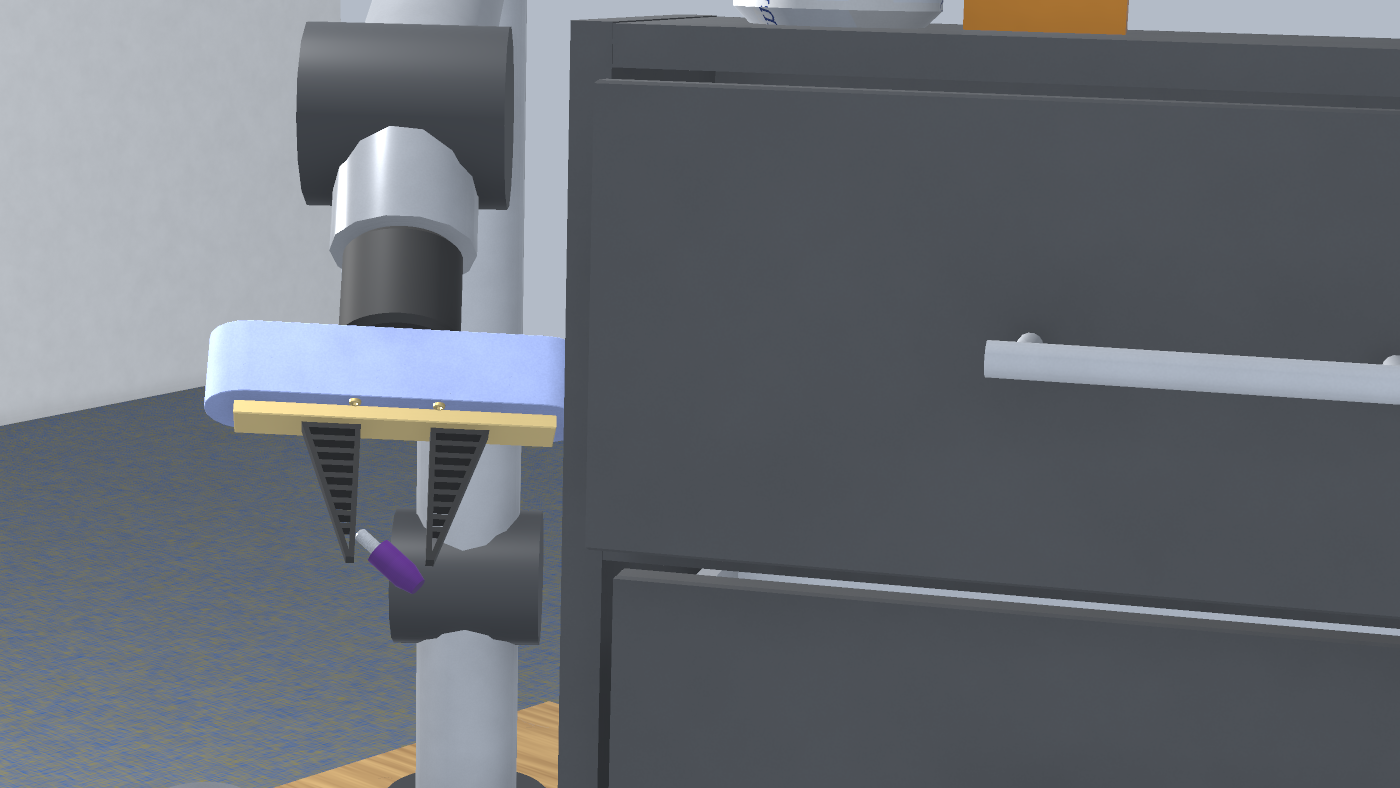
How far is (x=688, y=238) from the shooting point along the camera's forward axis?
72.6 centimetres

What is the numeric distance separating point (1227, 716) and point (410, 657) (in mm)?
3229

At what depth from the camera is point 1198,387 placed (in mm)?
664

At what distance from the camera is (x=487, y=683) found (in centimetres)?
139.3

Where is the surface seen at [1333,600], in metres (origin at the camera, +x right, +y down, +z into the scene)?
(0.191, 0.062, 0.699)

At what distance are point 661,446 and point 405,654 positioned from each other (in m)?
3.232

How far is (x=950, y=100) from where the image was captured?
70.0 cm

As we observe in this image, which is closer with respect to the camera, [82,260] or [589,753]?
[589,753]

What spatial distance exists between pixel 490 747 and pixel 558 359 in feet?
1.643

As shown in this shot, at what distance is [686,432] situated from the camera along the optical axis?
737 mm

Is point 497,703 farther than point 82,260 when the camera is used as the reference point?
No

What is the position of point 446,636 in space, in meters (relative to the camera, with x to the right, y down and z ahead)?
(-0.151, 0.145, 1.386)

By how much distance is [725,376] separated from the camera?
2.398 ft

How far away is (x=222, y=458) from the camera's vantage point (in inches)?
212.16

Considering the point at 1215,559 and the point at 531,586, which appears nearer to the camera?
the point at 1215,559

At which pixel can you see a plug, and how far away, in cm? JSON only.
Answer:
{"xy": [391, 562], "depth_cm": 92.3}

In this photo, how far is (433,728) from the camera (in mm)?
1401
